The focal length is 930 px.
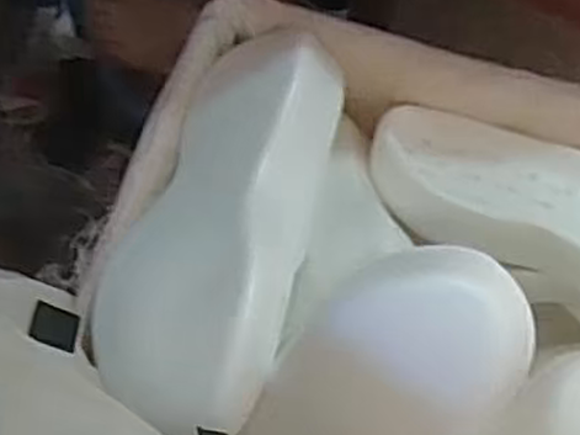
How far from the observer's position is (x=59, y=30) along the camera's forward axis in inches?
43.77

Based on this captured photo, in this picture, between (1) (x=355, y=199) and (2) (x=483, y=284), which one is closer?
(2) (x=483, y=284)

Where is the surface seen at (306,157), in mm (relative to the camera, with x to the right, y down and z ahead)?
(10, -40, 617)

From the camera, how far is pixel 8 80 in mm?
1087

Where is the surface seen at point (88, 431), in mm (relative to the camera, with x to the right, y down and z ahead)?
(-93, 98, 421)

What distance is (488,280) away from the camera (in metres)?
0.456

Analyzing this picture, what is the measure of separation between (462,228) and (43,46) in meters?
0.682

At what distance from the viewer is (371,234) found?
58.3cm

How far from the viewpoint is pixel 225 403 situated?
1.645 feet

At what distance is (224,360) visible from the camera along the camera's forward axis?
505mm

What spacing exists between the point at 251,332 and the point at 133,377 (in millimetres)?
77

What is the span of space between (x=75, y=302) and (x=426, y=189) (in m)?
0.248

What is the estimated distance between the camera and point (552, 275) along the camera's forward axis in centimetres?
63.8

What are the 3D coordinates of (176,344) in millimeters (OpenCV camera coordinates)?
(-64, 72, 523)

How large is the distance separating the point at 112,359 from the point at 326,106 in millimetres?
224

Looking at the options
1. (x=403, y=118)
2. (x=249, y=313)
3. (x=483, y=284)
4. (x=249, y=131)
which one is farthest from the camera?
(x=403, y=118)

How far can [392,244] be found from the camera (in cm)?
58.1

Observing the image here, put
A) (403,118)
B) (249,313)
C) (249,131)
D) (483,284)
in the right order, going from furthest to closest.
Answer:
(403,118) > (249,131) > (249,313) > (483,284)

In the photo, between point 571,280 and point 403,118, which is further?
point 403,118

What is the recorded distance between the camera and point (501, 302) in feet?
1.486

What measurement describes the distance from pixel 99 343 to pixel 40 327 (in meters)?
0.045

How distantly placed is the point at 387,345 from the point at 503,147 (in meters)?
0.292
